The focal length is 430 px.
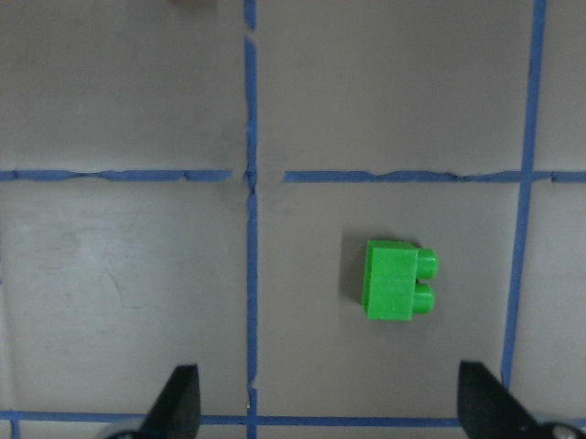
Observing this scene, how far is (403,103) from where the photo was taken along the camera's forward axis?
1.196ft

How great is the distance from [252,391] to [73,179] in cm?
26.0

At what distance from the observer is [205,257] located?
0.39 m

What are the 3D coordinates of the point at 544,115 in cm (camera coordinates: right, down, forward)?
(21.4, -8.9, 36.4)

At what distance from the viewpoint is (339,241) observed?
0.39 metres

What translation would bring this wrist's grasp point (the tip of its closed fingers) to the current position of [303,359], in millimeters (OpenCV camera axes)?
(-3, 77, 249)

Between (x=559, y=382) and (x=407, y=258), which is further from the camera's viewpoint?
(x=559, y=382)

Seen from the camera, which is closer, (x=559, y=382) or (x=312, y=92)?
(x=312, y=92)

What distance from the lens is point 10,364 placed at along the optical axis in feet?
1.37

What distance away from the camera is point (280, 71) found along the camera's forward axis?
362 millimetres

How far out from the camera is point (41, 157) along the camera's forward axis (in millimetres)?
380

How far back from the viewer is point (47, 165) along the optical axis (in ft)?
1.25

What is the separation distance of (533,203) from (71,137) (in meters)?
0.41

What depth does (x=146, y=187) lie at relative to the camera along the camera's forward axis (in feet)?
1.26

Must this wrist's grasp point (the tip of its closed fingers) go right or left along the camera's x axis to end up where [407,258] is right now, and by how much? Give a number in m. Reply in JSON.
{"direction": "right", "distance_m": 0.083}

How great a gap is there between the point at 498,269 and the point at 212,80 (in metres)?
0.30

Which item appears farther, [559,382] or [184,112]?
[559,382]

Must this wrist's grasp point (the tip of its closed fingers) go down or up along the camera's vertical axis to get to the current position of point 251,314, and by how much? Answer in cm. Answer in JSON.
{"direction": "down", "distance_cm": 3.2}

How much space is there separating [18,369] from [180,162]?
10.47 inches

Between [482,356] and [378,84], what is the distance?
0.887ft

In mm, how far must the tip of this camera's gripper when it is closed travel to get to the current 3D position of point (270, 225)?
234

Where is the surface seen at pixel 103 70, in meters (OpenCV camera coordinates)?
(-0.164, -0.128, 0.365)

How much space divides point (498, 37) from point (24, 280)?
47.6cm

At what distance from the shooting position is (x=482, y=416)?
0.411ft

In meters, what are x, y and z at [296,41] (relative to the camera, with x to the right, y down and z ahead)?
(0.001, -0.150, 0.358)
